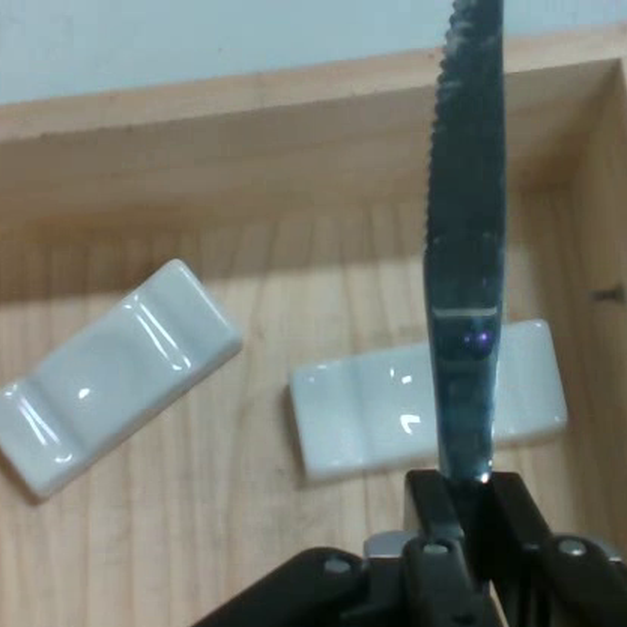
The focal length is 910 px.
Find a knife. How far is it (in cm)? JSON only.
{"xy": [465, 226], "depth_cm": 16.2}
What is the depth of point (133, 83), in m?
0.456
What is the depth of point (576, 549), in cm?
13.7
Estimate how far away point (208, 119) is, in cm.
34.3
